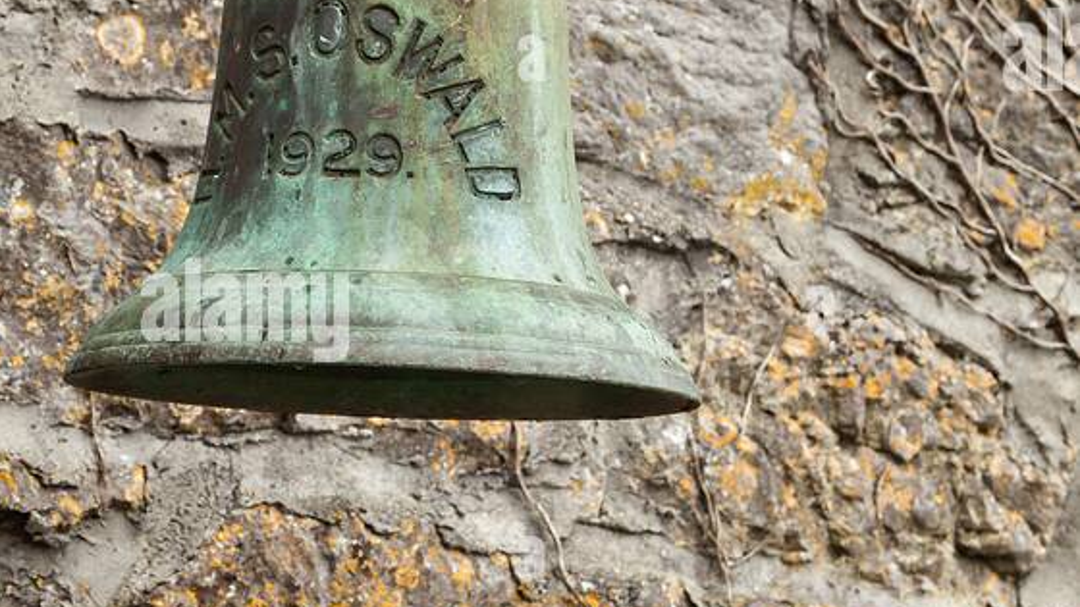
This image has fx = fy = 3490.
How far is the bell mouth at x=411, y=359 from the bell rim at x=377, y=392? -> Measured point to point, the bell mouth at x=411, y=359 and the bell rim at x=377, y=392 are 0.22 m apart.
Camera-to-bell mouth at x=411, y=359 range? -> The bell mouth at x=411, y=359 appears at a camera distance of 1.53 m.
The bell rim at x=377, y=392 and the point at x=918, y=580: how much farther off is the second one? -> The difference in camera distance, the point at x=918, y=580 minus the bell rim at x=377, y=392, is 0.51 m.
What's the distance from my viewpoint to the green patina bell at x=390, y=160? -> The distance from the camera to the green patina bell at x=390, y=160 is 1.61 m.
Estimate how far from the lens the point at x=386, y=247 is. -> The point at x=386, y=247 is at a depth of 1.60 m.
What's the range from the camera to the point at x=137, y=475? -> The photo places the point at x=137, y=475 at a depth of 1.95 m.
